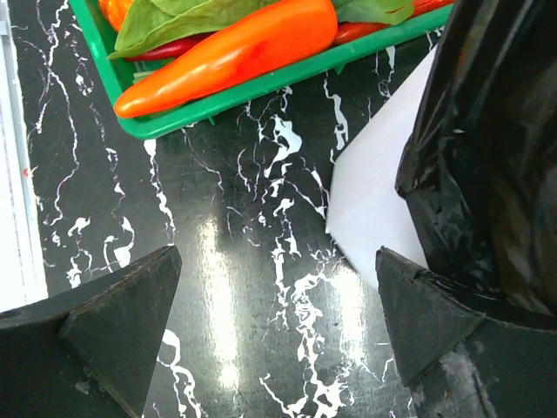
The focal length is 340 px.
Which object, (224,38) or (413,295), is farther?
(224,38)

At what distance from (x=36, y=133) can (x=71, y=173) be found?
0.156 ft

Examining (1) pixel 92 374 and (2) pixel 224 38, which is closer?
(1) pixel 92 374

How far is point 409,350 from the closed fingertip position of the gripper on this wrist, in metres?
0.06

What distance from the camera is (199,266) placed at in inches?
12.61

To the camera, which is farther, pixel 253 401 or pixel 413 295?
pixel 253 401

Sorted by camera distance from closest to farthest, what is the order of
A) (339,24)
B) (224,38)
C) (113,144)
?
1. (224,38)
2. (339,24)
3. (113,144)

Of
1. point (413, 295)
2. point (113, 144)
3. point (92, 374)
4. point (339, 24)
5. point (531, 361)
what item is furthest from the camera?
point (113, 144)

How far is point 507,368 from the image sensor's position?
0.06 metres

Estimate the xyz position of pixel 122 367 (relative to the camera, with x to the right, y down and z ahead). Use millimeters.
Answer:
(-45, 44, 97)

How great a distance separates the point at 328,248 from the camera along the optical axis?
0.33m

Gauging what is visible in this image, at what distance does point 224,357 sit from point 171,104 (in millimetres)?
234

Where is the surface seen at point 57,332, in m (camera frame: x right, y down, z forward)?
(-0.045, 0.025, 0.069)

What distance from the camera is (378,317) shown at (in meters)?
0.33

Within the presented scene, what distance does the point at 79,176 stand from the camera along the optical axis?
1.016ft

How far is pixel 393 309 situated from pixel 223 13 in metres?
0.24

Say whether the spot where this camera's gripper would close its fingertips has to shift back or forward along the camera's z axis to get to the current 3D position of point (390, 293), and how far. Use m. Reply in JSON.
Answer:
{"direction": "back", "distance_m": 0.019}

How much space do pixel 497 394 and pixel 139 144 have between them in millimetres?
316

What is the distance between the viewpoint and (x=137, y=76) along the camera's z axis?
27.4 cm

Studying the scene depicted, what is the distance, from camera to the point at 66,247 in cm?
31.1

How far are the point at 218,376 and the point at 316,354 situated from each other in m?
0.10

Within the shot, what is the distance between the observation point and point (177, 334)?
0.32 meters

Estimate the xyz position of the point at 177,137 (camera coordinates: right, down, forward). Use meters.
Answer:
(-0.095, -0.070, 0.315)

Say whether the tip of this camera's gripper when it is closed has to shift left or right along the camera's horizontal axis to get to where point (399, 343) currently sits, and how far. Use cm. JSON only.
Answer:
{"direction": "right", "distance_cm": 4.5}

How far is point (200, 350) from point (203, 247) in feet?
0.32

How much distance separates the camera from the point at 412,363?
0.11 m

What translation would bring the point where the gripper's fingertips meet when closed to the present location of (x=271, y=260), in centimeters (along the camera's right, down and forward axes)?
(-0.6, 2.7, 17.6)
